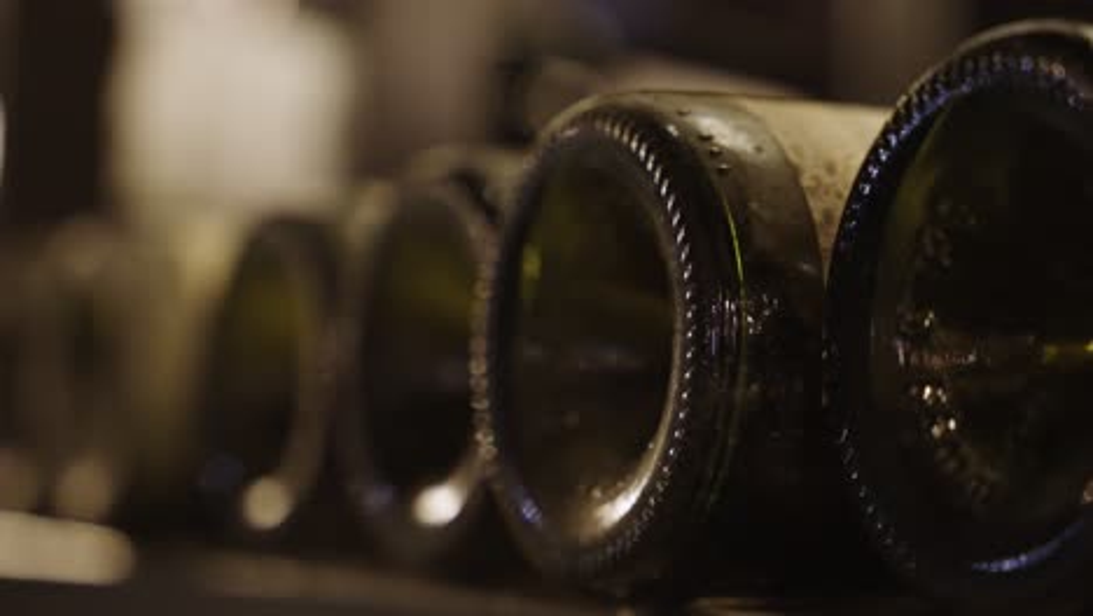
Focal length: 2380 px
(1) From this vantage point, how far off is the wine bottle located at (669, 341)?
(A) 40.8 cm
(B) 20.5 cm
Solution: A
